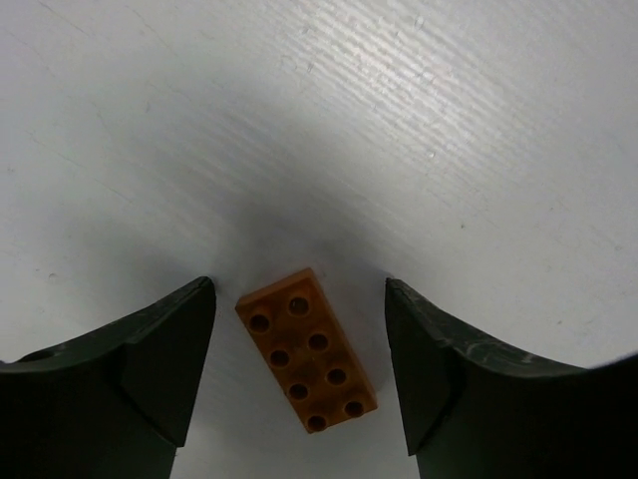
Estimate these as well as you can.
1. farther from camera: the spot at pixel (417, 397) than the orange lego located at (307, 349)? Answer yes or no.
no
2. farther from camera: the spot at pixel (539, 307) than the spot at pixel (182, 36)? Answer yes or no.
yes
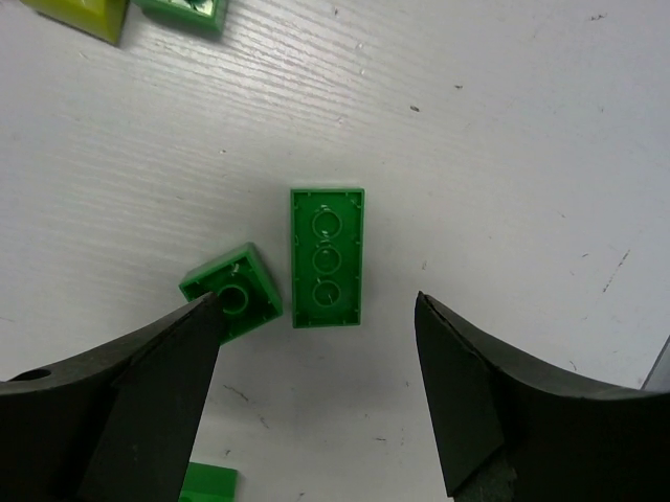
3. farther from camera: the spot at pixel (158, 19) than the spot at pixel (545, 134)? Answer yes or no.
no
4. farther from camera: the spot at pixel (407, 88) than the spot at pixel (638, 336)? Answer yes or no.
no
